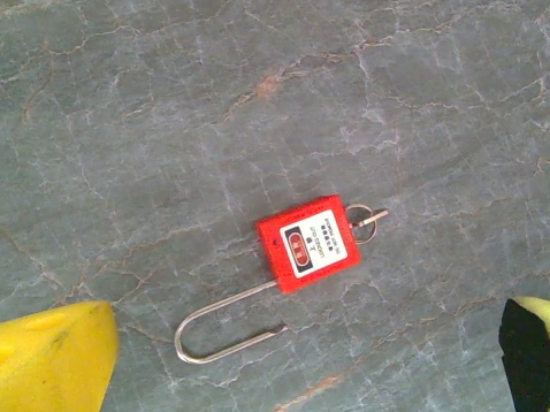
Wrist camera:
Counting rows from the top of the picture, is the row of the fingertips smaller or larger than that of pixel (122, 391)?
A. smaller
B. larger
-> A. smaller
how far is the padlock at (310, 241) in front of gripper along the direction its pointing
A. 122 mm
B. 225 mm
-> A. 122 mm
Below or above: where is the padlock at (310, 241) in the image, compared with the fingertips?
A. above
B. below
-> A. above
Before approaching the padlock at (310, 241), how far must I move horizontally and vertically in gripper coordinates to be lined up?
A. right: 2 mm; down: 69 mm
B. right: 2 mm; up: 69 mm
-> A. right: 2 mm; down: 69 mm
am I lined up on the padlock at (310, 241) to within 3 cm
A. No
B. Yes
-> A. No
